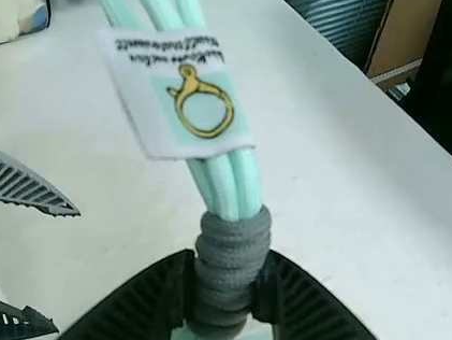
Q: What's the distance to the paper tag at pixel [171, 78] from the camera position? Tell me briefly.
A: 111 millimetres or so.
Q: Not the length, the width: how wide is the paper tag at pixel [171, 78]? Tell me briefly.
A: About 25 millimetres.
